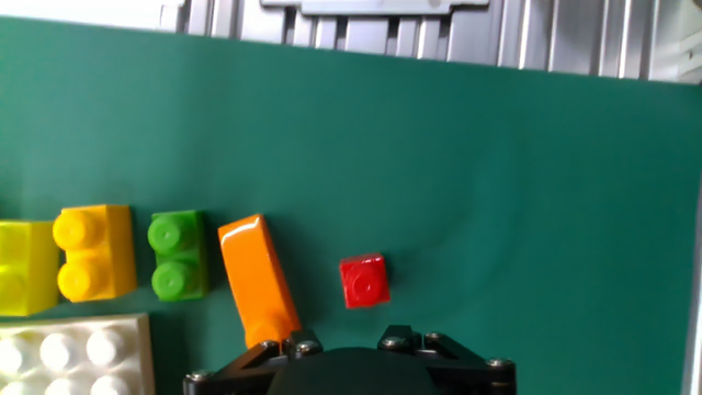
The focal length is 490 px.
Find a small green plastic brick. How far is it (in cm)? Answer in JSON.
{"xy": [177, 229], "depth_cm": 33.9}
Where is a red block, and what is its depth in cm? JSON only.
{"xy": [364, 275], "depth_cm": 33.6}
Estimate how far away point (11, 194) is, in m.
0.374
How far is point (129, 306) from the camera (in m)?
0.376
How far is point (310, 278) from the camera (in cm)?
38.0
